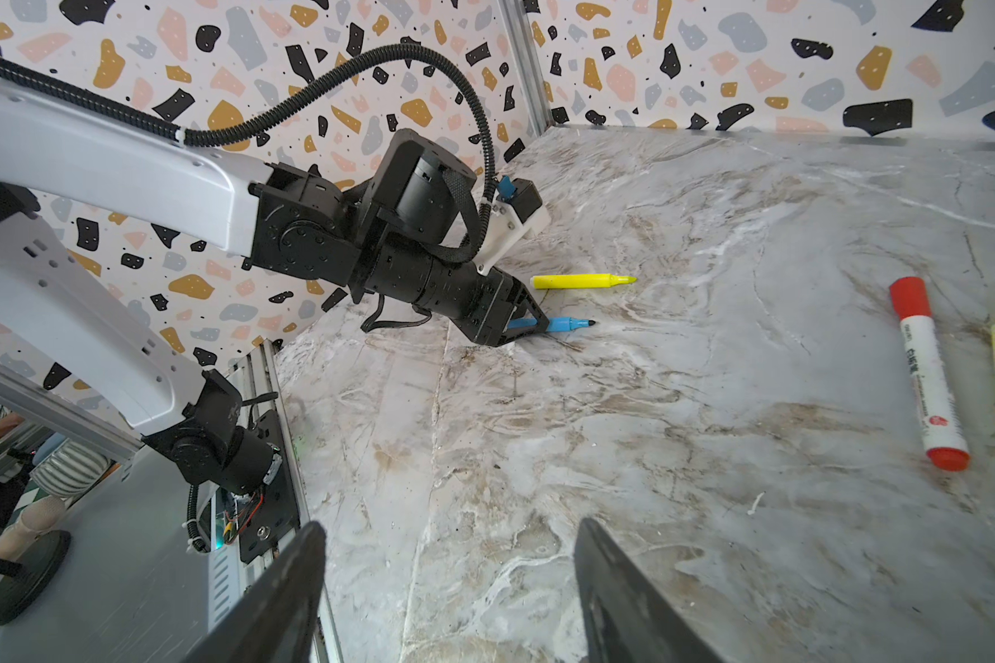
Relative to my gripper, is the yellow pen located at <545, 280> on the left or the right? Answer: right
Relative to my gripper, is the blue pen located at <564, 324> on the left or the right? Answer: right
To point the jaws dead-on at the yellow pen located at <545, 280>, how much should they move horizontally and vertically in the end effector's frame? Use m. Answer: right by 0.125 / down by 0.078
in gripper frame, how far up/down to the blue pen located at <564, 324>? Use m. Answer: down by 0.100
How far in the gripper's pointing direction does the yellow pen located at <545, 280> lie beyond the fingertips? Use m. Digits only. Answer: 0.381
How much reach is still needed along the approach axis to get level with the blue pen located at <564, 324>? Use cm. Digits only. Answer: 30.9
